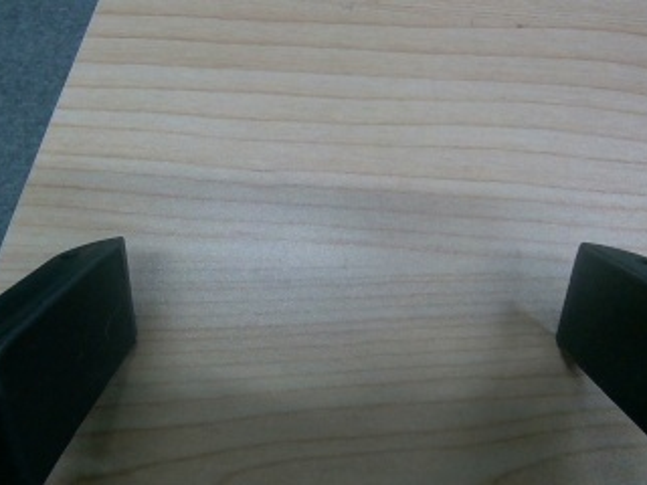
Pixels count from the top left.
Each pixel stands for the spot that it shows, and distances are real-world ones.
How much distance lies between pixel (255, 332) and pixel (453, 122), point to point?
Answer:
7.9 centimetres or so.
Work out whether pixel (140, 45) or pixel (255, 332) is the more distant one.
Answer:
Pixel (140, 45) is farther.
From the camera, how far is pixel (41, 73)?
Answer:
94.2 centimetres, roughly.
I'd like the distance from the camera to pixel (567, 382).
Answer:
9.7 centimetres.
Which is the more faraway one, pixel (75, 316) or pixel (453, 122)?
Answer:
That's pixel (453, 122).
